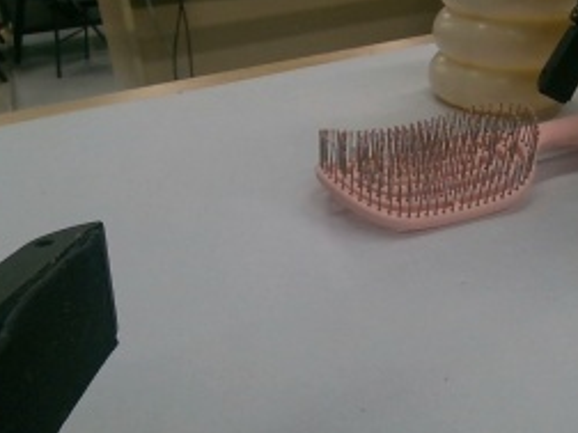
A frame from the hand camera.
The depth of point (x=182, y=349) is 189 millimeters.
Along the camera's viewing axis, point (x=287, y=333) is 193 millimeters out.
In this image, the depth of the cup @ (x=496, y=26) is roughly 327 millimeters.
Of point (x=237, y=390) and the brush @ (x=432, y=168), the one sitting further away is the brush @ (x=432, y=168).
